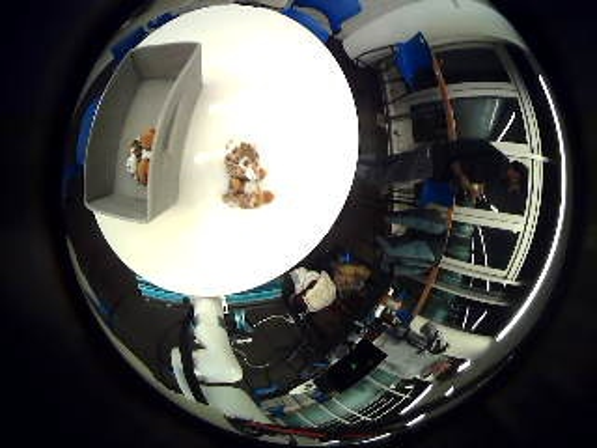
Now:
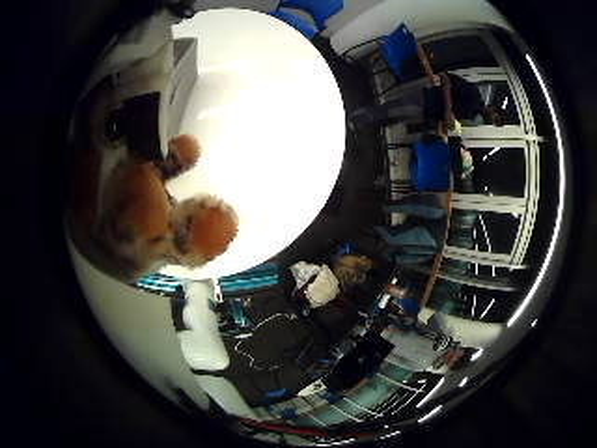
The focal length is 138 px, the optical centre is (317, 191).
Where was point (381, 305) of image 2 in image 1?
[376, 314]
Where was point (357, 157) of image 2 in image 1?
[362, 165]
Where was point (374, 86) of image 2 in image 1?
[384, 93]
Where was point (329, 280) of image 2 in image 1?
[327, 287]
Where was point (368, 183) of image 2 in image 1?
[370, 192]
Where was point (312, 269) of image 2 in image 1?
[311, 275]
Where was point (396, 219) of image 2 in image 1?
[396, 229]
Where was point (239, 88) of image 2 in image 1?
[252, 102]
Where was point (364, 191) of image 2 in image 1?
[367, 199]
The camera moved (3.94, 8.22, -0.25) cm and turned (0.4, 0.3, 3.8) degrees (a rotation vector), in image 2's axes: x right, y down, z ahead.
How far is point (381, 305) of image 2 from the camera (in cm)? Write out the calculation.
Same point in image 1: (376, 314)
Lens distortion: too large to triangulate
Depth ≈ 84.8 cm
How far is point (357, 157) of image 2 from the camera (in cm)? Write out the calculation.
Same point in image 1: (362, 165)
Lens distortion: small
With the camera's turn undone = (362, 165) rotated by (-0.4, -0.3, -3.8) degrees = (359, 163)
Parallax in y = 163 − 157 = 6 px, too small to triangulate
Depth ≈ 173.3 cm
